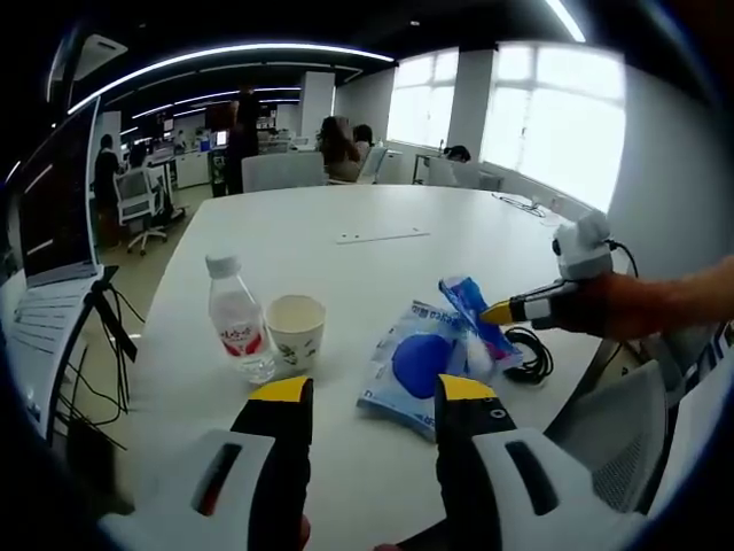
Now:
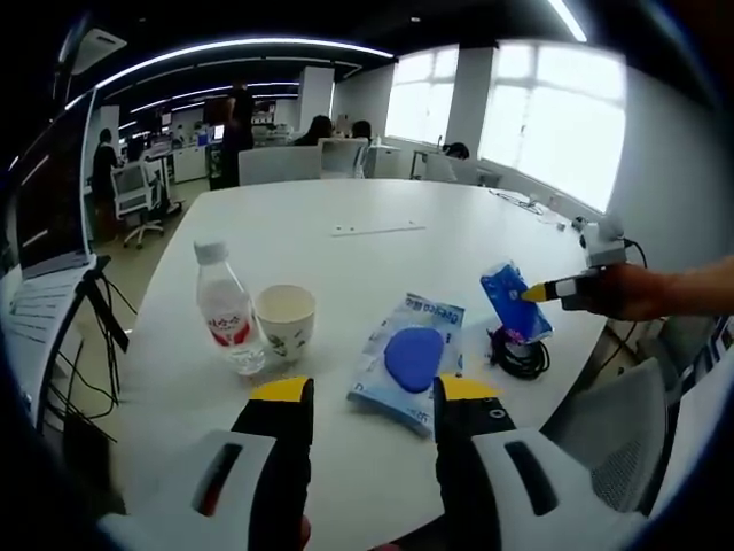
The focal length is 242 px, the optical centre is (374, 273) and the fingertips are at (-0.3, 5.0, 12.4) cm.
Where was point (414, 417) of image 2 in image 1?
[422, 422]
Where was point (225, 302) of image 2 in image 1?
[237, 314]
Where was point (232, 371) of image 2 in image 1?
[243, 380]
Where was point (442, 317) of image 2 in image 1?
[447, 324]
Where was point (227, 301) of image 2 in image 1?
[239, 312]
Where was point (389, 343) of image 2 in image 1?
[396, 350]
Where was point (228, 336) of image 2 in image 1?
[240, 347]
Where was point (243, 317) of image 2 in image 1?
[255, 328]
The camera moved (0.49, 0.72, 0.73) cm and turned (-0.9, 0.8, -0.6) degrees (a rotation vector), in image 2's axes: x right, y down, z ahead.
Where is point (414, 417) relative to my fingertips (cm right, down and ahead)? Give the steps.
In image 1: (422, 422)
Lens distortion: too large to triangulate
Depth by eye ≈ 22.3 cm
Right of the camera ≈ 4.4 cm
Down from the camera ≈ 15.4 cm
From the fingertips = (right, down, depth) - fingertips = (4.4, 15.4, 22.3) - (-0.3, 5.0, 12.4) = (4.7, 10.4, 9.9) cm
Between the fingers? no
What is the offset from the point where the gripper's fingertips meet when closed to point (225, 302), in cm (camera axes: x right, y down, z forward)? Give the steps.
In image 1: (237, 314)
Lens distortion: too large to triangulate
Depth by eye ≈ 19.1 cm
Right of the camera ≈ -13.6 cm
Down from the camera ≈ 2.7 cm
From the fingertips = (right, down, depth) - fingertips = (-13.6, 2.7, 19.1) - (-0.3, 5.0, 12.4) = (-13.3, -2.3, 6.7) cm
Between the fingers? no
